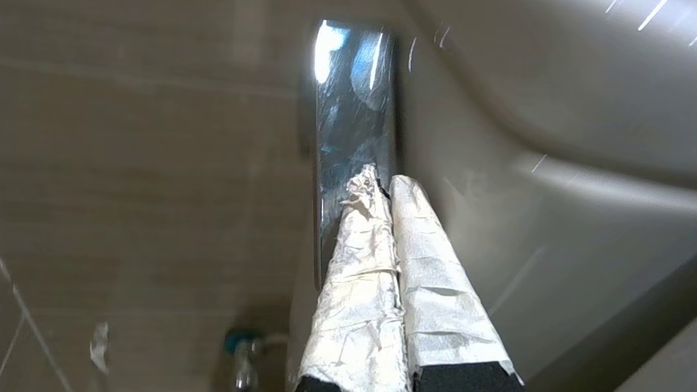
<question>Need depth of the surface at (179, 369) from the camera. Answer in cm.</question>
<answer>62</answer>
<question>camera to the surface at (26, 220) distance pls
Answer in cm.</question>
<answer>39</answer>
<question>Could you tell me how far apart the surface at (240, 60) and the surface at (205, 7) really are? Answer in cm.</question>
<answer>4</answer>
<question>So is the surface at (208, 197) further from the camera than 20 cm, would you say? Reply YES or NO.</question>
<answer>YES</answer>
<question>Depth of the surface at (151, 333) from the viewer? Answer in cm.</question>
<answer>55</answer>
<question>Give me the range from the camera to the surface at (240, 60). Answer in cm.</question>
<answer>33</answer>
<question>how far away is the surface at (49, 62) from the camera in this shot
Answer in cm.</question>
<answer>30</answer>
